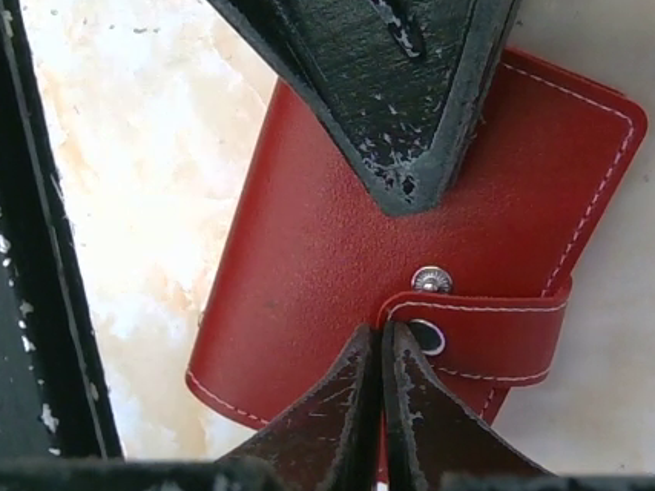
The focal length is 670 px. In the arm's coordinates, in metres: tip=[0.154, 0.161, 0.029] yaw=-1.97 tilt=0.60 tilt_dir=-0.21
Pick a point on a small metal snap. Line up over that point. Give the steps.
Small metal snap: at (434, 281)
Spot straight below the gripper: (395, 305)
Error right in the picture ≈ 0.011 m
Error up in the picture ≈ 0.015 m
Picture right, in the arm's axes = (cos(yaw), sin(yaw)) = (cos(-1.97), sin(-1.97)) = (-0.389, -0.921)
Picture up, in the arm's axes = (-sin(yaw), cos(yaw)) = (0.921, -0.389)
Move = error right × picture right + error up × picture up = 0.011 × (-0.389, -0.921) + 0.015 × (0.921, -0.389) = (0.010, -0.016) m
New position = tip + move = (0.154, 0.161) + (0.010, -0.016) = (0.164, 0.145) m
Length of the move = √(0.010² + (-0.016)²) = 0.019 m
Lined up before the move (within 0.02 m)? 0.019 < 0.02, so yes
